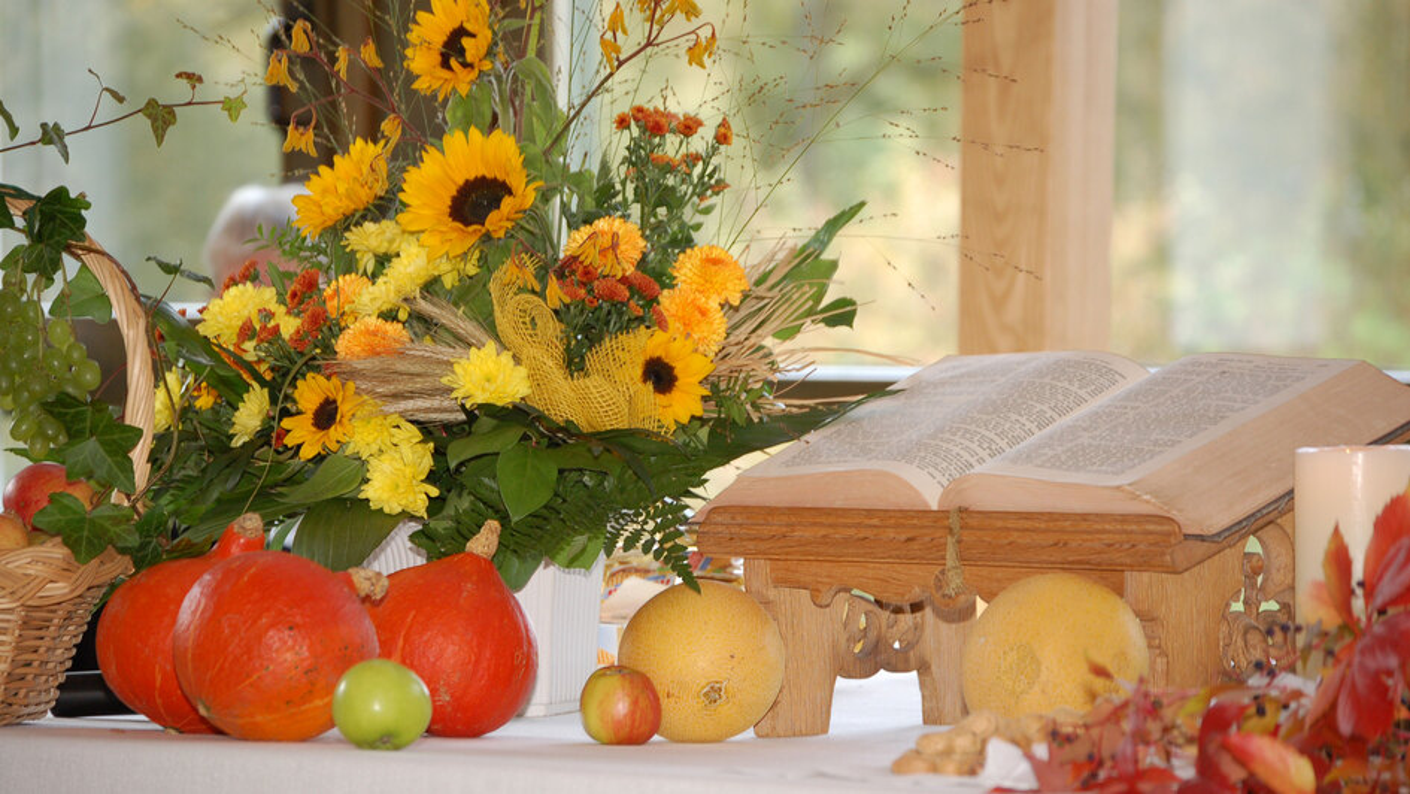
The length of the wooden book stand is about 0.4 m.
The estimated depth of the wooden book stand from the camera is 1.6 m.
